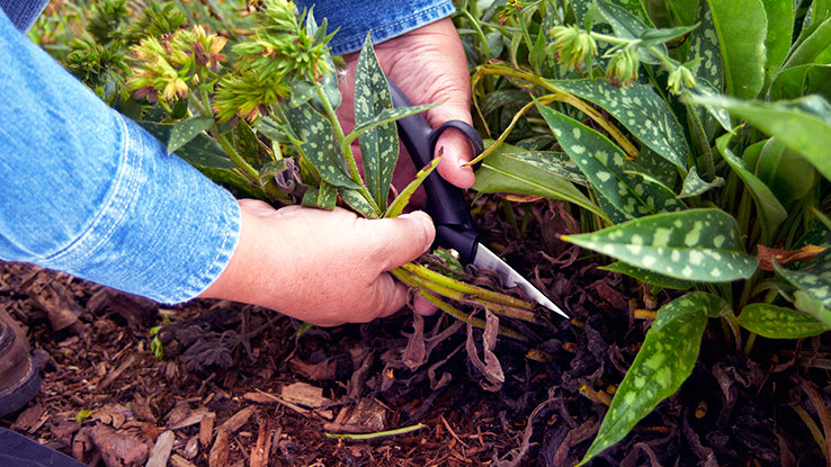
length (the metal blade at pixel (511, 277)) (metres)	0.08
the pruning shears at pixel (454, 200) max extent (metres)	0.23
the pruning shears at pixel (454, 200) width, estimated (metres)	0.06
